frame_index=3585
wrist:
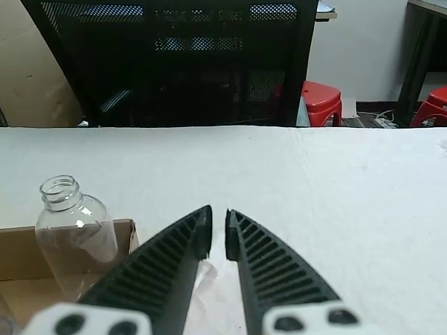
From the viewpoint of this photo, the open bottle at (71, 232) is 181 mm away.
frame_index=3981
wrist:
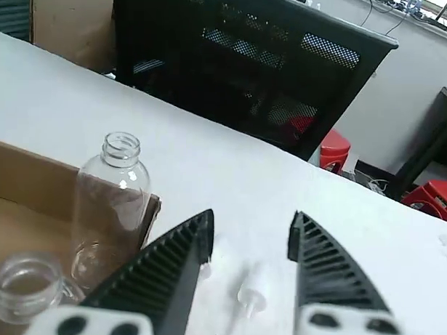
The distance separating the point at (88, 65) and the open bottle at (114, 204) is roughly 1512 mm.
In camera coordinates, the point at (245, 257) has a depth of 297 mm.
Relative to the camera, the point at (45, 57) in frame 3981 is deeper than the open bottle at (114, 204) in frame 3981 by 287 mm.
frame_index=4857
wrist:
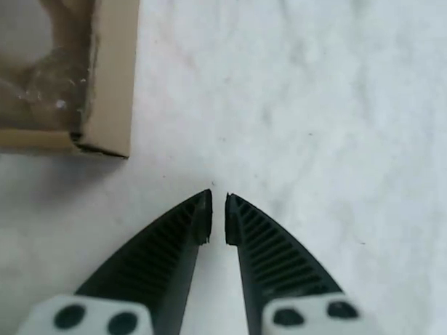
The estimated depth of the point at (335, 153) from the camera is 193 mm.
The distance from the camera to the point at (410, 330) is 189 mm.
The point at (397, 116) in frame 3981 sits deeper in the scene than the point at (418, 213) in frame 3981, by 1651 mm.
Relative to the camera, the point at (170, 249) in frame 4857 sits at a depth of 106 mm.
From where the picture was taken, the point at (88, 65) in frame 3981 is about 1507 mm away.
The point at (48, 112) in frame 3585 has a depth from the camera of 1364 mm.
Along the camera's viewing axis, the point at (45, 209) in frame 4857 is 175 mm out.
